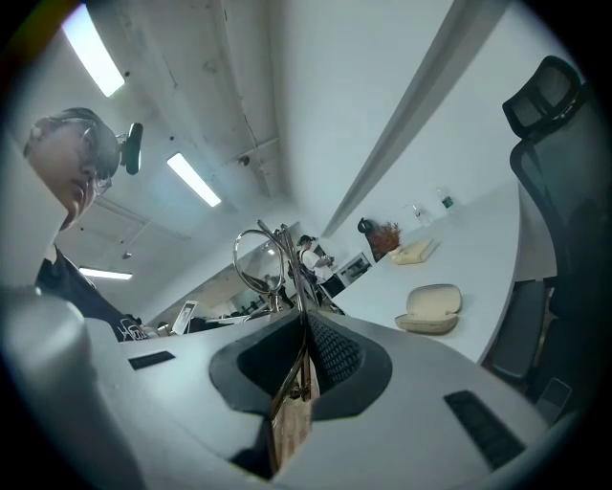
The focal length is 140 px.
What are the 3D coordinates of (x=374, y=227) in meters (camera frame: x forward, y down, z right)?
(1.689, -0.188, 0.839)

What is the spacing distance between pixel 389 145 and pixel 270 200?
3035mm

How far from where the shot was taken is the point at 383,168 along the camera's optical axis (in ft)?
3.59

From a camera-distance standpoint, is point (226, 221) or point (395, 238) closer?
point (395, 238)

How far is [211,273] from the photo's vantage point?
303.6 cm

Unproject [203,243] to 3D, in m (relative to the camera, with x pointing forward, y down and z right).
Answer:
(3.114, 0.028, -2.545)

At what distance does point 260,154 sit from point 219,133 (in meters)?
0.77

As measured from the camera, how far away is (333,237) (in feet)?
10.35

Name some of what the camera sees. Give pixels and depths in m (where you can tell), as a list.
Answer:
- case (432, 308): 0.277 m
- glasses (260, 258)

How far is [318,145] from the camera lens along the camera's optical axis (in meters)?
1.44

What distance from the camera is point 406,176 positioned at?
3.094 ft

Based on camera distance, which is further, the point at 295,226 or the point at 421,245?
the point at 295,226

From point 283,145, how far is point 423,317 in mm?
2670

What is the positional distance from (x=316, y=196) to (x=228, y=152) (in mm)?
1622

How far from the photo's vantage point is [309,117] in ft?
4.05

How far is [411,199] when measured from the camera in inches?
40.15

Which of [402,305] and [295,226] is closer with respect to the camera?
[402,305]

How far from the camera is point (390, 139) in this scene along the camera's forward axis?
2.789ft
